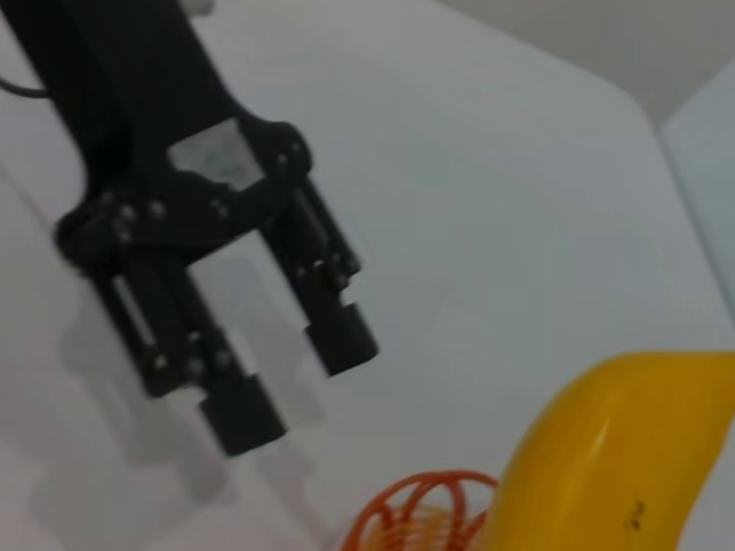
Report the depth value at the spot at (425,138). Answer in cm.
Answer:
49.3 centimetres
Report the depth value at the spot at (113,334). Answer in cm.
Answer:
31.9 centimetres
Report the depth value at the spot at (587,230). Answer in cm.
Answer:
51.9 centimetres
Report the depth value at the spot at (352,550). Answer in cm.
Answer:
29.2 centimetres
